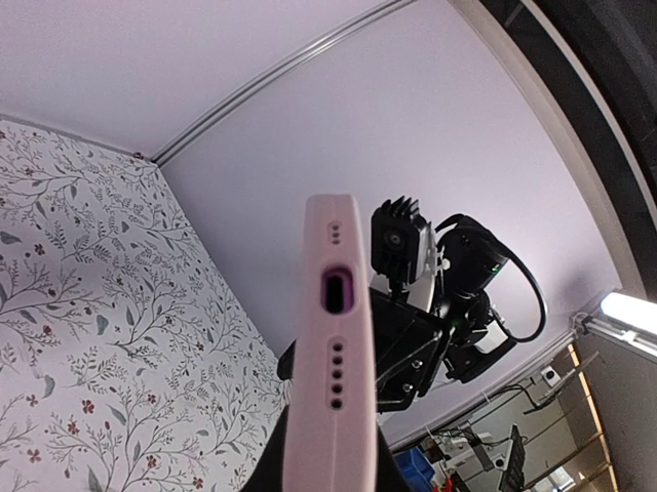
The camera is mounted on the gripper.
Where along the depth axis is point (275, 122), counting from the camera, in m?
0.849 m
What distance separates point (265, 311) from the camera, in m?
0.859 m
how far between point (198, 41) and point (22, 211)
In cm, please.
44.3 cm
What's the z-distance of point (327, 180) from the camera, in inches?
33.3 in
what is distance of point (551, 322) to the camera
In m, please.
0.813 m
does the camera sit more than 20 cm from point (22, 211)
yes
